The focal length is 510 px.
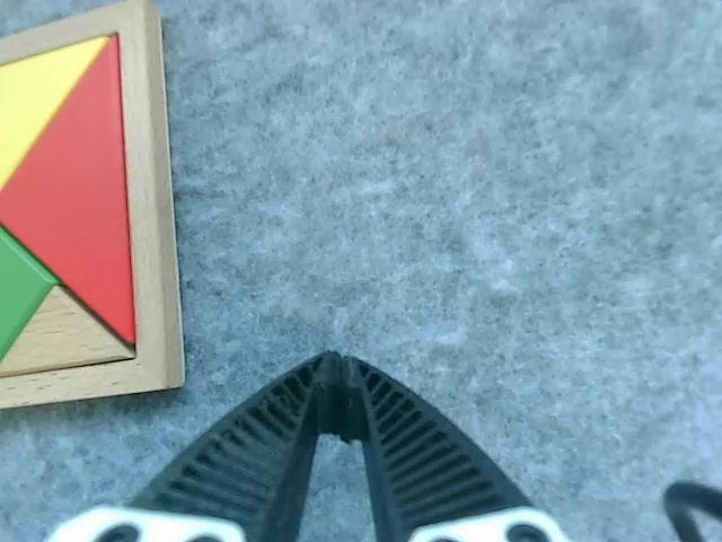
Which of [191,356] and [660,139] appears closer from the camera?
[660,139]

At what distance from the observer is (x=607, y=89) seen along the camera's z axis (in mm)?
132

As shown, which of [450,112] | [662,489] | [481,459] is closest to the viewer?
[481,459]

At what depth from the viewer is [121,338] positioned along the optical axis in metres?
0.144

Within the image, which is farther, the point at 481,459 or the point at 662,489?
the point at 662,489

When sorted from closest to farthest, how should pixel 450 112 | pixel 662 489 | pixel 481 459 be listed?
pixel 481 459 → pixel 662 489 → pixel 450 112

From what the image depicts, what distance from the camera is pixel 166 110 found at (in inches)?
6.30

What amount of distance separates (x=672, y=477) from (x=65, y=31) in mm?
213

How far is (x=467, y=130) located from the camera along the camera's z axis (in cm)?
13.9

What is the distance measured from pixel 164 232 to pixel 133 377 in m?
0.042

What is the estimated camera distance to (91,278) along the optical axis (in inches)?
5.79

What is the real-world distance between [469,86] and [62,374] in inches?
5.55

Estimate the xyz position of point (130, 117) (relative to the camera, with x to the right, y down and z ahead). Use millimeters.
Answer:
(-73, -46, 153)

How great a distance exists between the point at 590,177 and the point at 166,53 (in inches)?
5.30

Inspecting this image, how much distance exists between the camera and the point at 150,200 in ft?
0.485

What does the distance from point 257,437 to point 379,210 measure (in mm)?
70

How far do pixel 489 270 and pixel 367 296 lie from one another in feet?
0.109

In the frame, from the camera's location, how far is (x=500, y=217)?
0.134 metres

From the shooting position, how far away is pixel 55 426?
0.154 m

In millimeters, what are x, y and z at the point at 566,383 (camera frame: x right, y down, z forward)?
(47, 27, 126)

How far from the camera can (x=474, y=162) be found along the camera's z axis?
0.452ft

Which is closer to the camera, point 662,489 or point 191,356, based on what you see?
point 662,489

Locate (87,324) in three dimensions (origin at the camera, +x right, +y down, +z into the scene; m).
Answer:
(-0.082, 0.015, 0.146)
